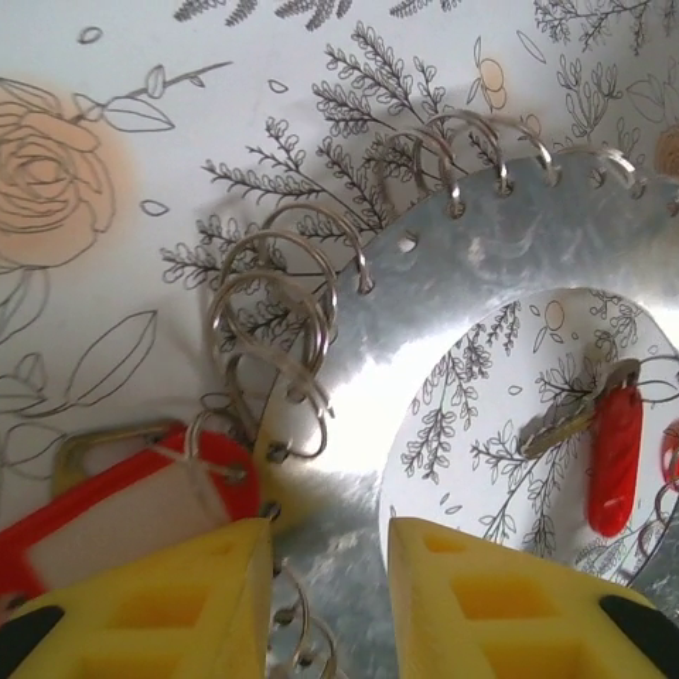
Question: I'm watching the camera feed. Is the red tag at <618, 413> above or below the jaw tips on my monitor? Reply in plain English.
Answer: In the camera image, the red tag at <618, 413> is above the jaw tips.

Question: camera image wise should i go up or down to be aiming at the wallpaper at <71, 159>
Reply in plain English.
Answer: I'd say up.

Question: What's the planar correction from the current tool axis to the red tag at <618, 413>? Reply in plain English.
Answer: Move 9.3cm right and 2.6cm down.

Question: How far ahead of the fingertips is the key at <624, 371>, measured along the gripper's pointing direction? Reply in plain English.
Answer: It's 9.0cm.

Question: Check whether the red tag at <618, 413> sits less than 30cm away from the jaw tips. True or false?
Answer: true

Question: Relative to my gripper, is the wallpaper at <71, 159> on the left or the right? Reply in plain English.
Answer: Left.

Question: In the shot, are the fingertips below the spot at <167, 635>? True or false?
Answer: False.

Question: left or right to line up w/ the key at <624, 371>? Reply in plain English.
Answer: I'd say right.

